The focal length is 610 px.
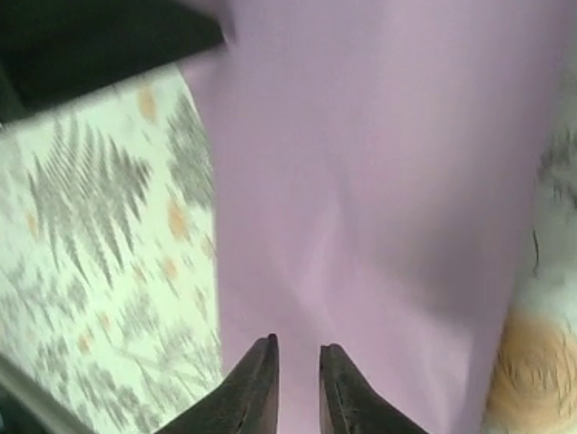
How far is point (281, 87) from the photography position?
23.0cm

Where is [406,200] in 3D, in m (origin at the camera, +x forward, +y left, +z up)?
(0.194, -0.038, 0.005)

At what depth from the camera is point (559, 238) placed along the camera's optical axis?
0.162 metres

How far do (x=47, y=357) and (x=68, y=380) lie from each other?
0.037 m

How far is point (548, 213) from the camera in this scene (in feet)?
0.537

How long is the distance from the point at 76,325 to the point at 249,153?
220 mm

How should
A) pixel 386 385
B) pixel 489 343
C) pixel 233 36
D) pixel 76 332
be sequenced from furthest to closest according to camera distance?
1. pixel 76 332
2. pixel 233 36
3. pixel 386 385
4. pixel 489 343

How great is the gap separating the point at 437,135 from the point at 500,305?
0.054 meters

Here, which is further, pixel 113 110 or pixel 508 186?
pixel 113 110

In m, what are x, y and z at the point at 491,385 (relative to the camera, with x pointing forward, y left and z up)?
(0.182, -0.063, -0.052)

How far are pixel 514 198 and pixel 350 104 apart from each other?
6.5 cm

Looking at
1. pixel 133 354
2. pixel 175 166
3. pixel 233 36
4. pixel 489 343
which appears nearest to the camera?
pixel 489 343

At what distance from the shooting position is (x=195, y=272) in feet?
0.953

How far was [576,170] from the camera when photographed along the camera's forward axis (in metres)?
0.157

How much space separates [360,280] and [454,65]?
0.077 metres

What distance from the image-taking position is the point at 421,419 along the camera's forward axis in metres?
0.197

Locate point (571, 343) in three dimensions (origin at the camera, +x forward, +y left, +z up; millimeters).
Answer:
(162, -78, -35)

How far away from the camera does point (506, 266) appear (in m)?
0.173

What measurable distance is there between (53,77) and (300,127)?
3.41 inches

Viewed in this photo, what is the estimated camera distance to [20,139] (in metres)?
0.423

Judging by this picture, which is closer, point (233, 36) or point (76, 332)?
point (233, 36)

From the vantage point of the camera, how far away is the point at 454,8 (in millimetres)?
176
